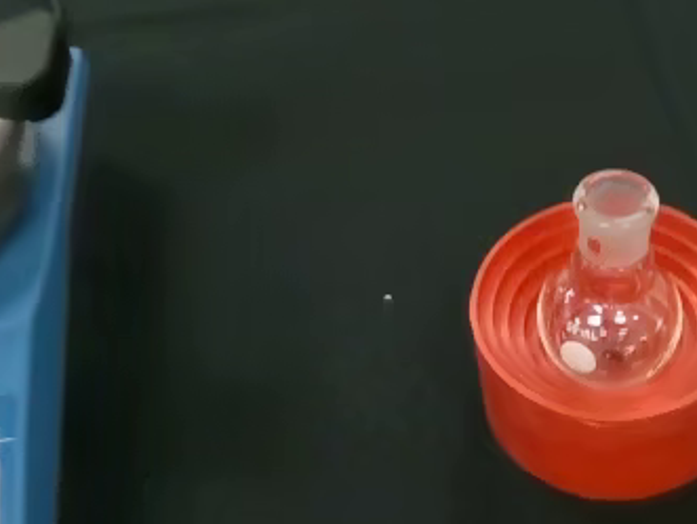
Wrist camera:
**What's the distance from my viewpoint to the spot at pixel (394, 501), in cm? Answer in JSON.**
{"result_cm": 45.1}

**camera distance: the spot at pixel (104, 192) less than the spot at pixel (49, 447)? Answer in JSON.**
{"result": false}

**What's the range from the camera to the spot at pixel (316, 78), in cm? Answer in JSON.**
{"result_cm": 60.2}

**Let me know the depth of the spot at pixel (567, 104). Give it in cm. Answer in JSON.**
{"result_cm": 56.5}

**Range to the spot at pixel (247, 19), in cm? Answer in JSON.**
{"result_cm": 63.8}

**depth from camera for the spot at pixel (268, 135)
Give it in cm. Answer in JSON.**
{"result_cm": 58.2}

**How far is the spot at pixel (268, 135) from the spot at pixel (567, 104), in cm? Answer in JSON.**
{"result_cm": 13.5}

